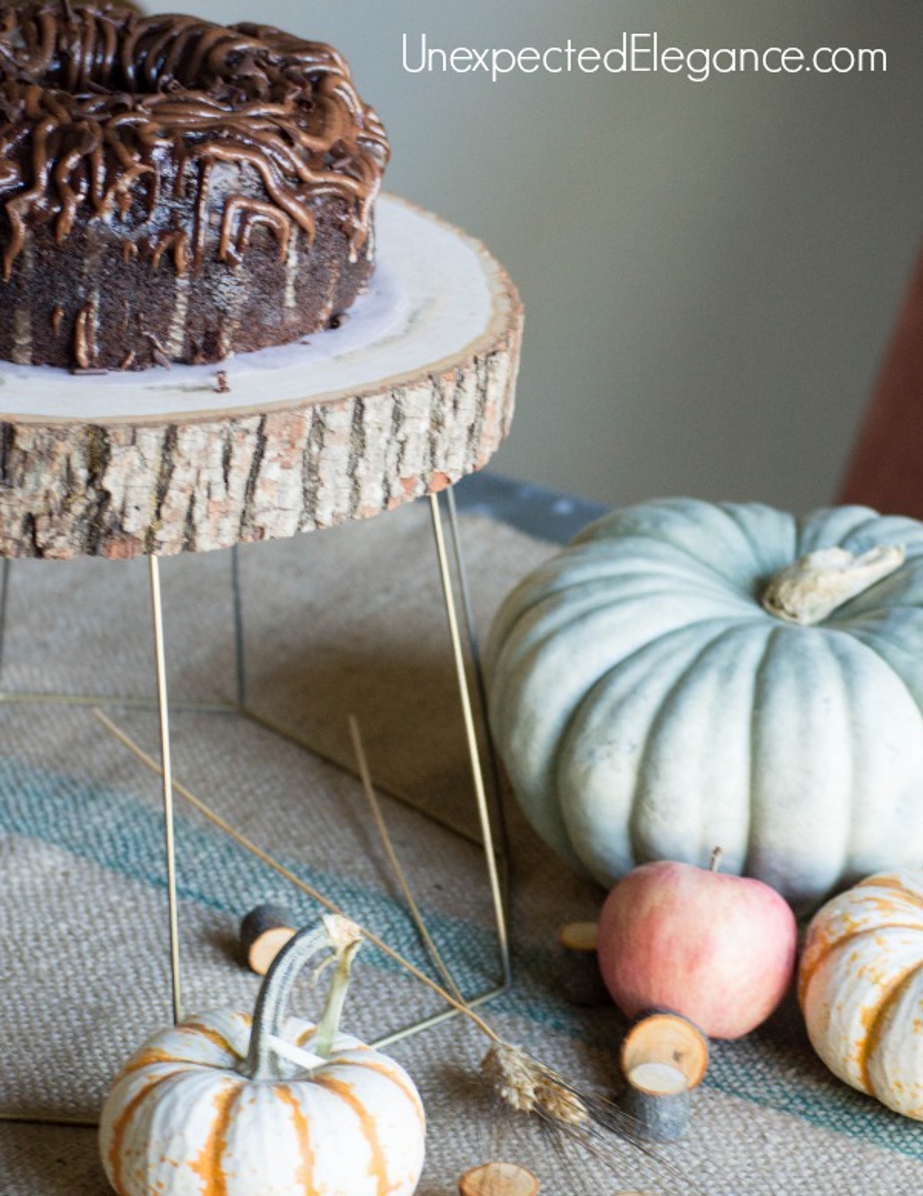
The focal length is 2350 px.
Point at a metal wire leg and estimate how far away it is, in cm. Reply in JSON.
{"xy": [471, 738], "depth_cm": 89.2}
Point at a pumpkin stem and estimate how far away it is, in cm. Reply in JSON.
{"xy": [282, 986], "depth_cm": 73.4}
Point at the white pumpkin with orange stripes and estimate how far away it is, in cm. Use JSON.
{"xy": [263, 1102], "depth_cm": 73.2}
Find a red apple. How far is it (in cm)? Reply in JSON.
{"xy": [697, 946], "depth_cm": 84.6}
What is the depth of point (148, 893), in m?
0.95
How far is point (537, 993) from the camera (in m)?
0.91
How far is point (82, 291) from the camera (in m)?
0.80
